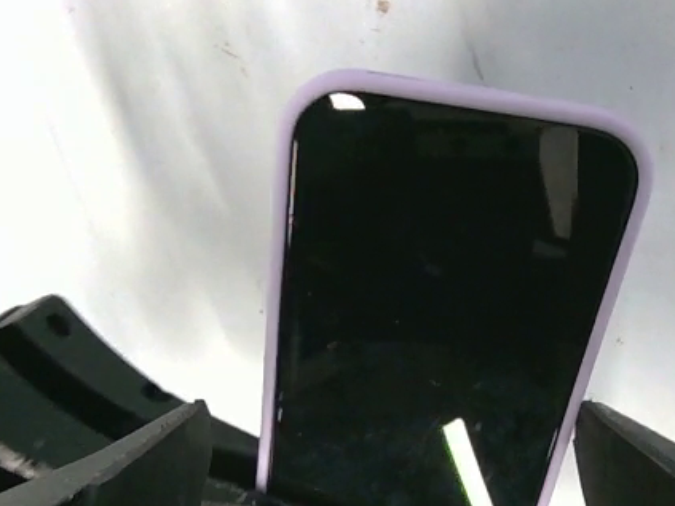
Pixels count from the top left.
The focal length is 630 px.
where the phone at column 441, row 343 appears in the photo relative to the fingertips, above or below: Above.
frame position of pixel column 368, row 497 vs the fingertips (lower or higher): Lower.
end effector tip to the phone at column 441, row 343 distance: 2 cm.
